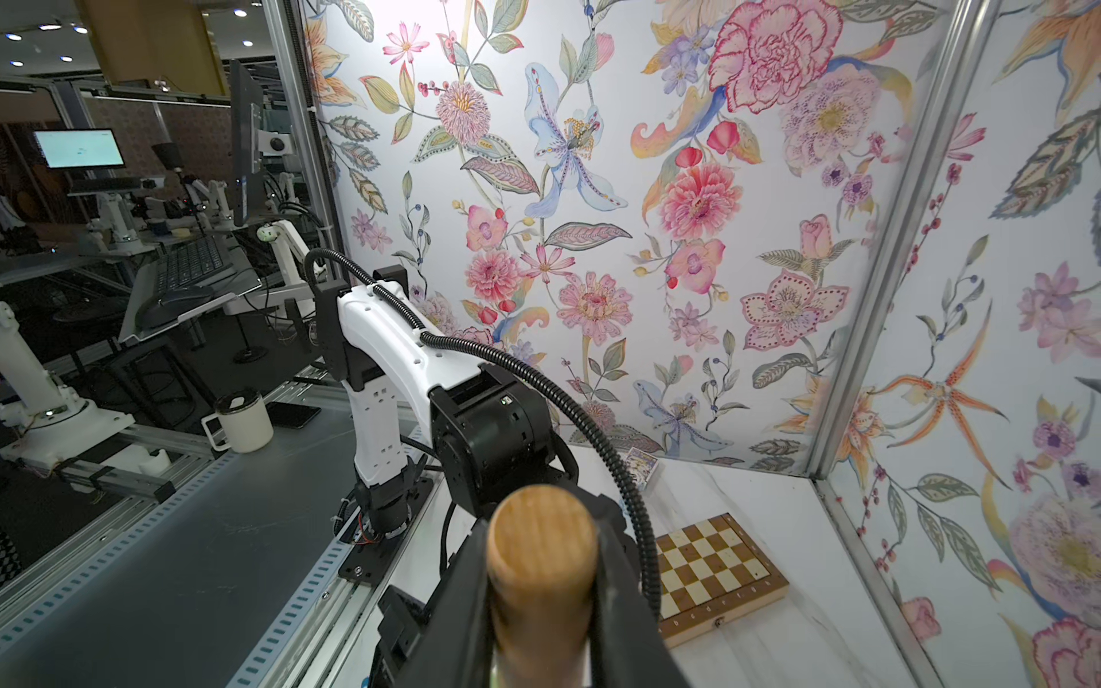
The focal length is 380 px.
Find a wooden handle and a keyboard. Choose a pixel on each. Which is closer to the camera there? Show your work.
Wooden handle: at (541, 552), depth ≈ 7.2 cm
Keyboard: at (196, 264), depth ≈ 71.9 cm
Compare the depths: 7.2 < 71.9
Answer: wooden handle
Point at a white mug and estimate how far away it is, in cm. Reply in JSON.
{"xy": [238, 409], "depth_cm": 76.7}
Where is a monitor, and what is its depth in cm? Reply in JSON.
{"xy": [246, 94], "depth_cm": 63.6}
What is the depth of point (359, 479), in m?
0.581
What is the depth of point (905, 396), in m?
0.588
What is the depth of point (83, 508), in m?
0.721
